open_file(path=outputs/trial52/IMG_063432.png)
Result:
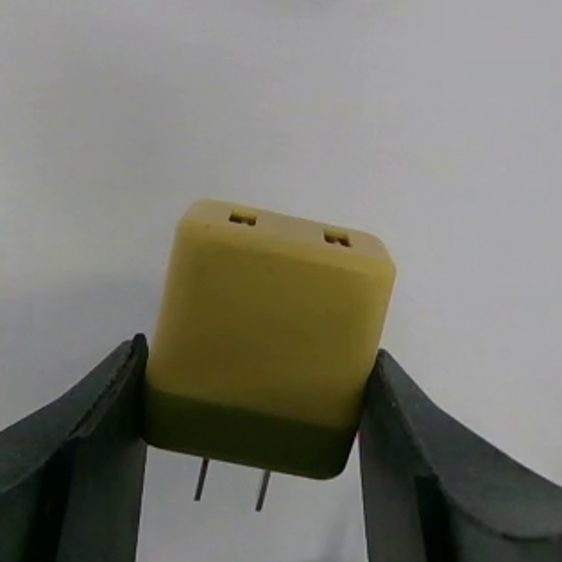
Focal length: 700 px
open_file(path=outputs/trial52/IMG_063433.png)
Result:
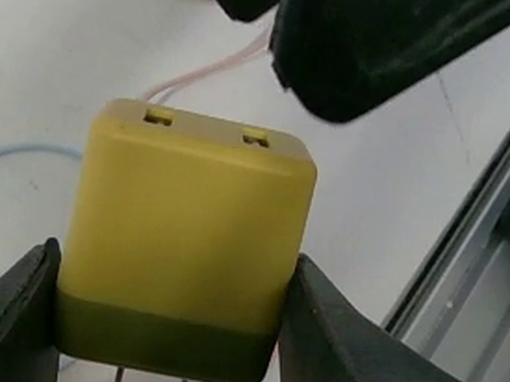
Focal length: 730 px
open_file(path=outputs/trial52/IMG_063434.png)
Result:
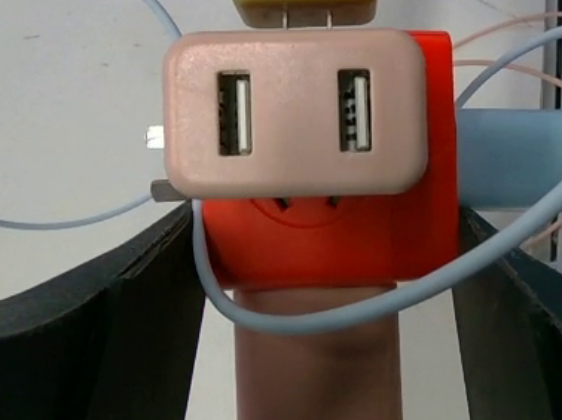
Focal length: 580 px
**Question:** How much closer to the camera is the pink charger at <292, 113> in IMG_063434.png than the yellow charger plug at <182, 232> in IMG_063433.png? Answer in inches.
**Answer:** 1.4 in

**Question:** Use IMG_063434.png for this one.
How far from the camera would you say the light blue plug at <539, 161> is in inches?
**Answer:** 5.6 in

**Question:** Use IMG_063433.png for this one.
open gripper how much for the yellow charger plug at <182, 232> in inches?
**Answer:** 1.5 in

